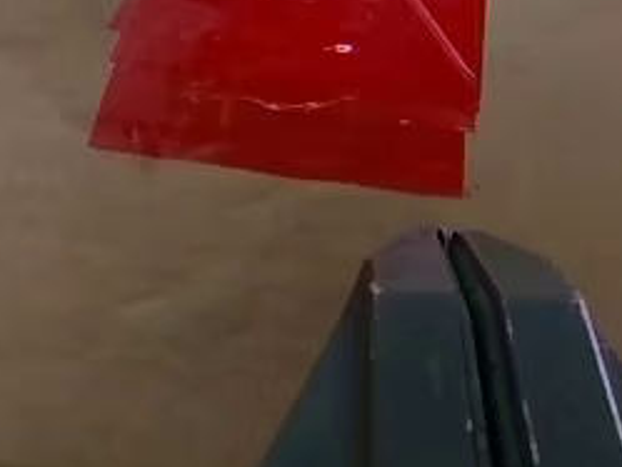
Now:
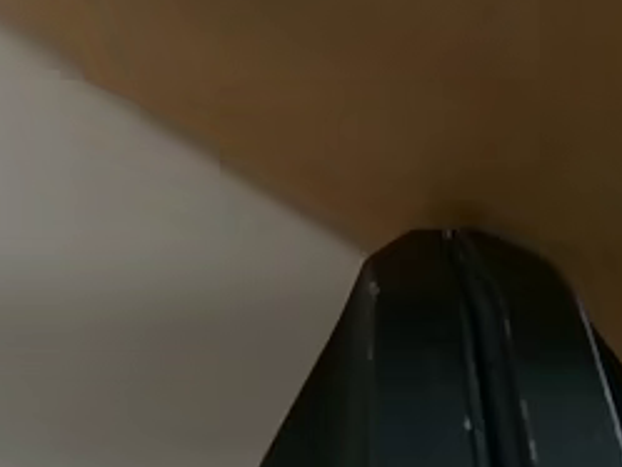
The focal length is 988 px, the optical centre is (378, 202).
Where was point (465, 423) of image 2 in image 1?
on the gripper
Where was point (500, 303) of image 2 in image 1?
on the gripper
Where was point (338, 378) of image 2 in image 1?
on the gripper
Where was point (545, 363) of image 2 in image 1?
on the gripper
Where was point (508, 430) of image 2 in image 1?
on the gripper
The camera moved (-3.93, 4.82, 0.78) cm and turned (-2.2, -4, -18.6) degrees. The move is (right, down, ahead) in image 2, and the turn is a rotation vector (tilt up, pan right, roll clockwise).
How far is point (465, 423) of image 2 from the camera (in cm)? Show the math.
Match in image 1: it moves with the camera, so can't triangulate
Depth by eye ≈ 6.3 cm
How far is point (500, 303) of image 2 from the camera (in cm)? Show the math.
Match in image 1: it moves with the camera, so can't triangulate
Depth by eye ≈ 7.0 cm
